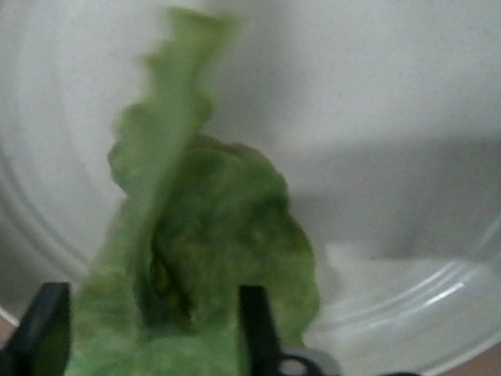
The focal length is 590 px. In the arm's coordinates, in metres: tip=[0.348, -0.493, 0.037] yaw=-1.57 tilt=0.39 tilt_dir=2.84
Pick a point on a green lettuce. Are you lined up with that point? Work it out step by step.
Green lettuce: at (203, 226)
Where the gripper would land: (152, 334)
Offset right in the image ~ 0.014 m
Offset up in the image ~ 0.032 m
Image right, in the arm's axes = (cos(yaw), sin(yaw)) = (cos(-1.57), sin(-1.57)) = (0.001, -1.000)
Image up, in the arm's axes = (-sin(yaw), cos(yaw)) = (1.000, 0.001)
Move = offset right * image right + offset up * image up = 0.014 * (0.001, -1.000) + 0.032 * (1.000, 0.001) = (0.032, -0.014) m
New position = tip + move = (0.348, -0.493) + (0.032, -0.014) = (0.380, -0.507) m
Distance to move = sqrt(0.032**2 + (-0.014)**2) = 0.035 m
Lined up (within 0.02 m)? 0.035 >= 0.02, so no
